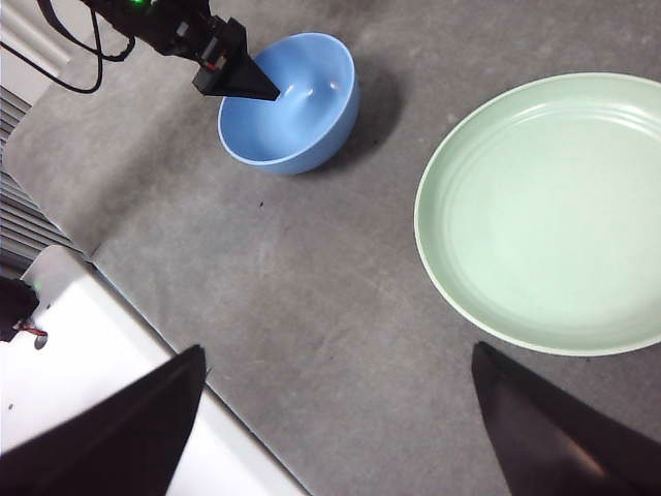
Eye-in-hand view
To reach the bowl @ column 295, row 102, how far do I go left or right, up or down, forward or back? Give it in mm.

42 mm left / 38 mm up / 375 mm forward

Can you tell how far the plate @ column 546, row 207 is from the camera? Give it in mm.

Approx. 329 mm

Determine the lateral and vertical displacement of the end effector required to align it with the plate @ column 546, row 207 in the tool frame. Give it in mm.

146 mm right / 21 mm down

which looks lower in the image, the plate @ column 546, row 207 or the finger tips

The finger tips

